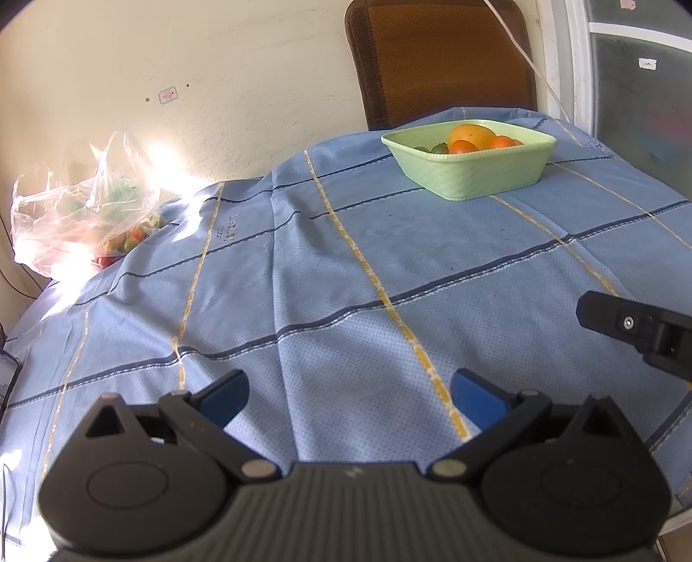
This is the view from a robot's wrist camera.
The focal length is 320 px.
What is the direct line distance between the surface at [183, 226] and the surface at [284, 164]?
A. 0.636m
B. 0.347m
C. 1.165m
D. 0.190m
D
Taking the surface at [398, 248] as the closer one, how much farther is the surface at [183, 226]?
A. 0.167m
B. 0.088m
A
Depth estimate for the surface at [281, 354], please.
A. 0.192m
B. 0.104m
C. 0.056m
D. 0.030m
A
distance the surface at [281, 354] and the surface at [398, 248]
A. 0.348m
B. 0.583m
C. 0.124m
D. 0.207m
C
